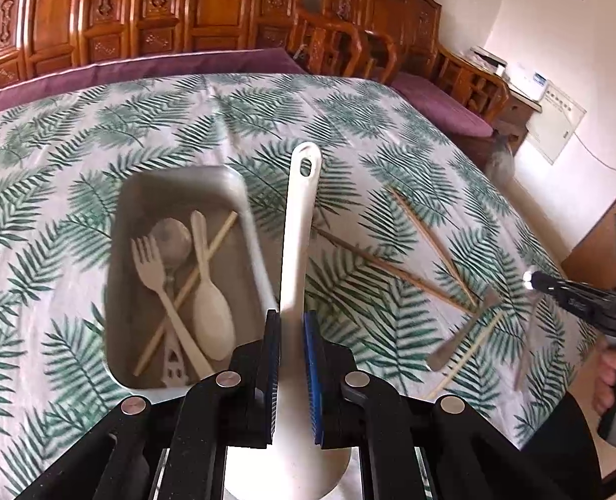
- How far into the scene is the spot at pixel [343, 124], counting from the camera?
[A] 30 centimetres
[B] 92 centimetres
[C] 162 centimetres
[D] 52 centimetres
- D
- How far into the scene is the spot at pixel [40, 226], counting from the camera?
[A] 25 centimetres
[B] 47 centimetres
- A
- The spot at pixel [504, 132] and the spot at pixel [239, 253]: which one is nearer to the camera?
[A] the spot at pixel [504, 132]
[B] the spot at pixel [239, 253]
- B
- What is the true 3D distance from the spot at pixel [504, 132] to the spot at pixel [189, 105]?
[A] 327 centimetres
[B] 164 centimetres
[C] 652 centimetres
- B
- When you look at this photo, can you tell me which of the two, the spot at pixel [189, 105] or the spot at pixel [263, 368], is positioned farther away from the camera that took it?
[A] the spot at pixel [263, 368]
[B] the spot at pixel [189, 105]
- B
- Distance of the spot at pixel [185, 264] from the lens?
[A] 16 centimetres
[B] 27 centimetres
- B
- How far off is the spot at pixel [40, 226] from the spot at pixel [239, 253]?
[A] 107 centimetres
[B] 24 centimetres
[C] 65 centimetres
[D] 40 centimetres
- B
